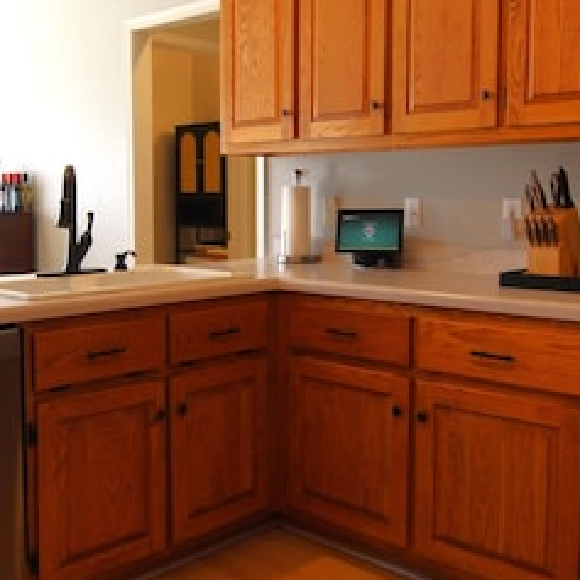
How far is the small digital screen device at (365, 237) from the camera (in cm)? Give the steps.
Edge pixels: (335, 237), (404, 237)
Physical span: about 25.0 cm
Span in pixels = 404 - 335 = 69 px
Focal length: about 820 px
Depth = focal length * physical span / span in pixels = 820 * 25.0 / 69 = 297.1 cm
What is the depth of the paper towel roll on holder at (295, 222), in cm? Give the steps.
Edge pixels: (297, 184), (296, 261)
Physical span: about 29.4 cm
Span in pixels = sqrt((297 - 296)^2 + (261 - 184)^2) = 77 px
Depth = focal length * physical span / span in pixels = 820 * 29.4 / 77 = 313.1 cm
